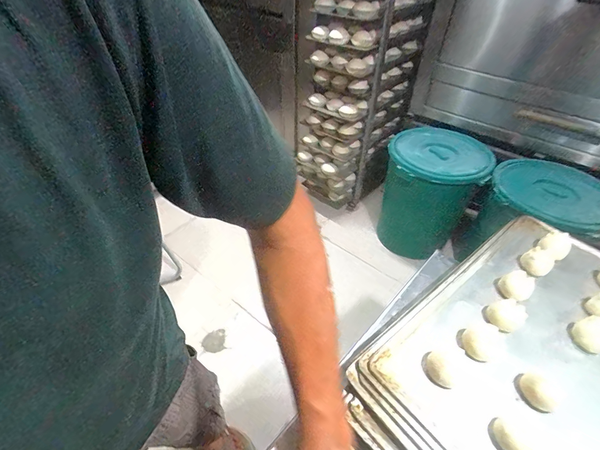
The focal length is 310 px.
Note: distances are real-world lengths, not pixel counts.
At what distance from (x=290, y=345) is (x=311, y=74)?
1.454 metres

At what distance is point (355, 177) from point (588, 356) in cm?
137.8

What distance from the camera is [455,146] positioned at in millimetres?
1378

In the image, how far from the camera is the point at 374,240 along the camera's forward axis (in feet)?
5.485

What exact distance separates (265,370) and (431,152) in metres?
1.184

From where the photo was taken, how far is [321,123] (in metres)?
1.552

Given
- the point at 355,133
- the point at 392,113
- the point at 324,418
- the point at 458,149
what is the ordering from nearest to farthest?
1. the point at 324,418
2. the point at 458,149
3. the point at 355,133
4. the point at 392,113

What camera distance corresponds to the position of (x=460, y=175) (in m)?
1.309

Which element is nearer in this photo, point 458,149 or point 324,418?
point 324,418

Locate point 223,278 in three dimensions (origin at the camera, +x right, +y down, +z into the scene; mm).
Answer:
(-353, 246, 1444)

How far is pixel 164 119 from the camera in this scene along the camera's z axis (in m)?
0.234

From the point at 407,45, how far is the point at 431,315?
136.8 centimetres

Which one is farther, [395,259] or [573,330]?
[395,259]

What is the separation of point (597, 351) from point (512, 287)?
0.374 feet

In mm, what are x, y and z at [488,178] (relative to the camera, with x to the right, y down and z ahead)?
(741, -182, 1232)

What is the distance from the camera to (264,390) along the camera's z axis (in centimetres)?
116.1

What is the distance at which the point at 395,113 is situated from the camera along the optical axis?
5.505ft

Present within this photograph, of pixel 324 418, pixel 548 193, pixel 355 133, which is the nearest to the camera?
pixel 324 418

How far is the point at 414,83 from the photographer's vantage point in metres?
1.678

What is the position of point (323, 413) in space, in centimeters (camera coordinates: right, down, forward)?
(2.2, 18.4, 30.5)

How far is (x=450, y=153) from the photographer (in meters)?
1.391

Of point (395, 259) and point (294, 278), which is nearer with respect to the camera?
point (294, 278)

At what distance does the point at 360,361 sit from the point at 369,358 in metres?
0.011
